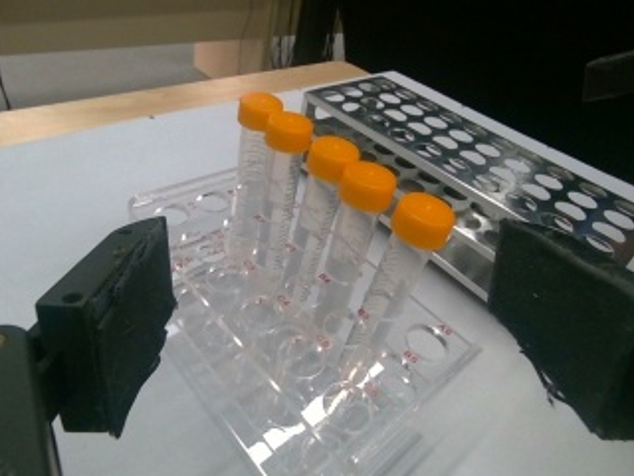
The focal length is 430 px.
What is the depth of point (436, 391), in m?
0.16
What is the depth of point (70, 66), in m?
2.17
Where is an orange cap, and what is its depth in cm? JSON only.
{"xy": [422, 217], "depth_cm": 14.8}
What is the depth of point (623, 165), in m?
0.95
